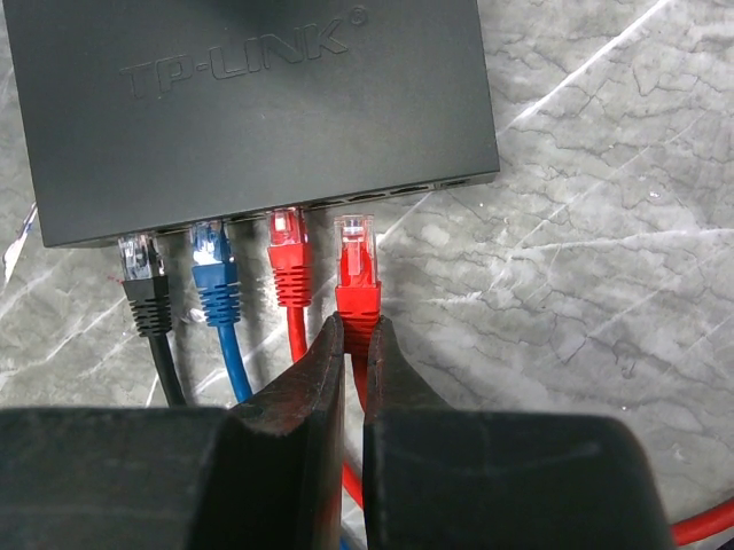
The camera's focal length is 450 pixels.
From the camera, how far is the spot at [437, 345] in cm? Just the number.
16.5

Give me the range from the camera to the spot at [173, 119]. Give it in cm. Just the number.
14.9

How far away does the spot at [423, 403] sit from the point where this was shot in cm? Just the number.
7.9

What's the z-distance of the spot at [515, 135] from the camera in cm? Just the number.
15.6

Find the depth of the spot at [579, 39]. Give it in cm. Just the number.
15.1

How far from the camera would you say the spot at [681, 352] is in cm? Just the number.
15.2

